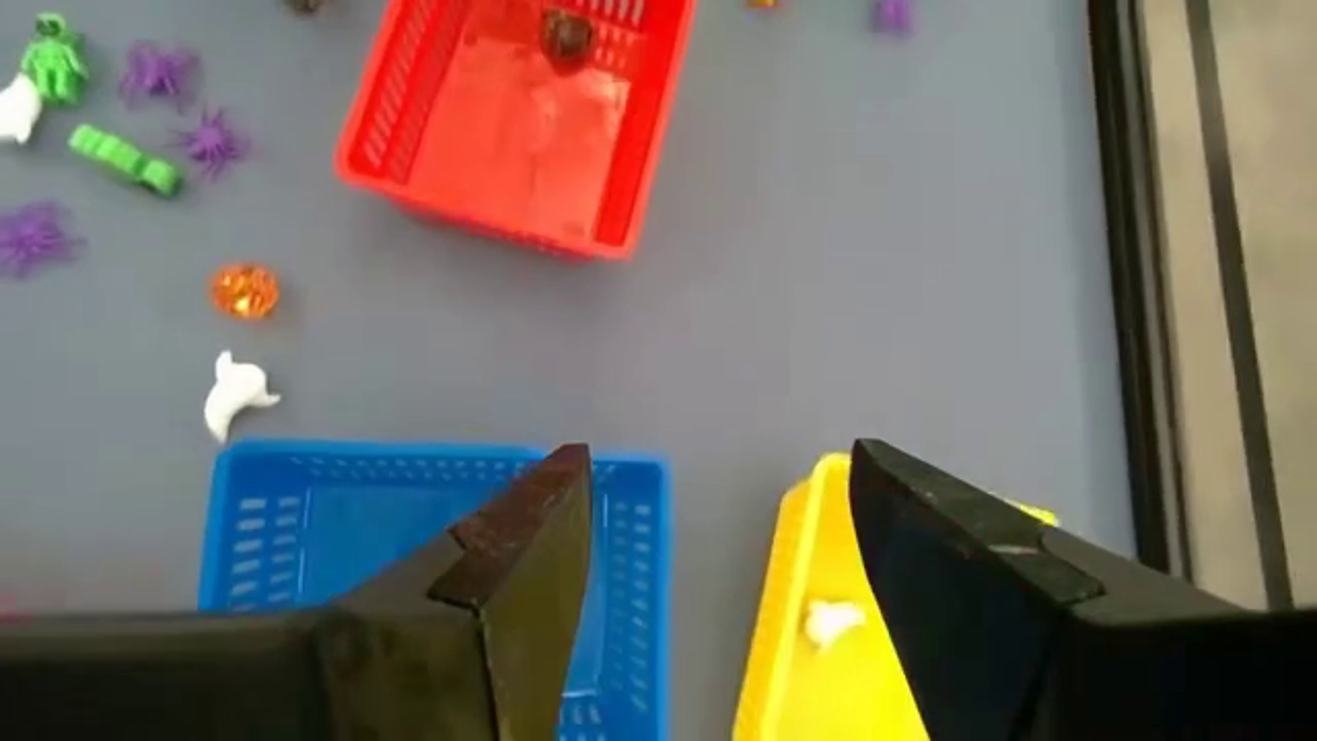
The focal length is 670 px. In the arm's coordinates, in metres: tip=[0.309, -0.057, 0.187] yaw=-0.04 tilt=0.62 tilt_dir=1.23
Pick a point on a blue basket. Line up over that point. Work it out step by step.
Blue basket: pixel (371, 538)
Where the gripper would land: (588, 505)
Error right in the image ≈ -0.087 m
Error up in the image ≈ -0.015 m
Image right, in the arm's axes = (cos(yaw), sin(yaw)) = (cos(-0.04), sin(-0.04)) = (0.999, -0.040)
Image up, in the arm's axes = (-sin(yaw), cos(yaw)) = (0.040, 0.999)
Move = error right * image right + error up * image up = -0.087 * (0.999, -0.040) + (-0.015) * (0.040, 0.999) = (-0.088, -0.012) m
Target = tip + move = (0.309, -0.057) + (-0.088, -0.012) = (0.221, -0.069) m
Length of the move = sqrt((-0.088)^2 + (-0.012)^2) = 0.089 m
Lined up before the move (within 0.02 m)? 0.089 >= 0.02, so no
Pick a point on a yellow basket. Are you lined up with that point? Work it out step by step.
Yellow basket: pixel (826, 616)
Where the gripper would land: (588, 505)
Error right in the image ≈ 0.108 m
Error up in the image ≈ -0.048 m
Image right, in the arm's axes = (cos(yaw), sin(yaw)) = (cos(-0.04), sin(-0.04)) = (0.999, -0.040)
Image up, in the arm's axes = (-sin(yaw), cos(yaw)) = (0.040, 0.999)
Move = error right * image right + error up * image up = 0.108 * (0.999, -0.040) + (-0.048) * (0.040, 0.999) = (0.106, -0.052) m
Target = tip + move = (0.309, -0.057) + (0.106, -0.052) = (0.415, -0.109) m
Length of the move = sqrt(0.106^2 + (-0.052)^2) = 0.118 m
Lined up (within 0.02 m)? 0.118 >= 0.02, so no
